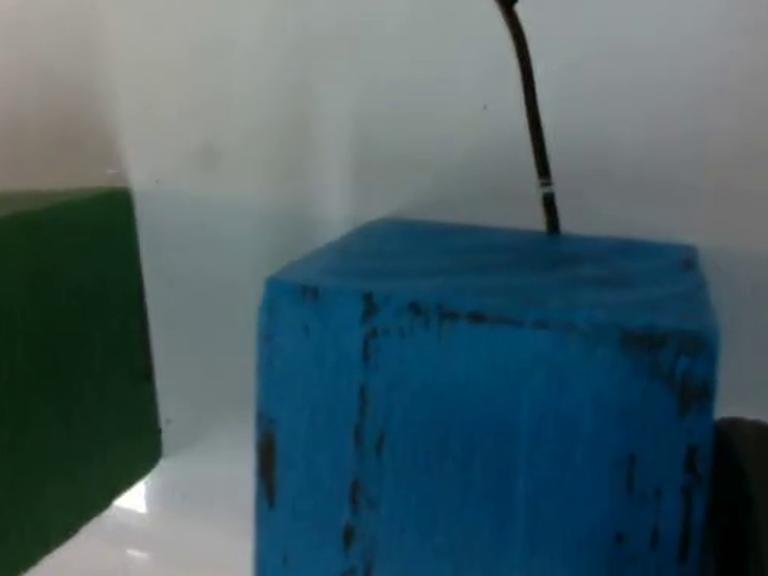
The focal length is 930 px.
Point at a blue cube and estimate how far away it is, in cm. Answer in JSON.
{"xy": [487, 409], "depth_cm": 9.9}
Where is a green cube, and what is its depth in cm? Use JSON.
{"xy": [26, 363], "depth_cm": 13.1}
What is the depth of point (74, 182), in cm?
16.3
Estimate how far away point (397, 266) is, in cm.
11.7
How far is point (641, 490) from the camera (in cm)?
9.6
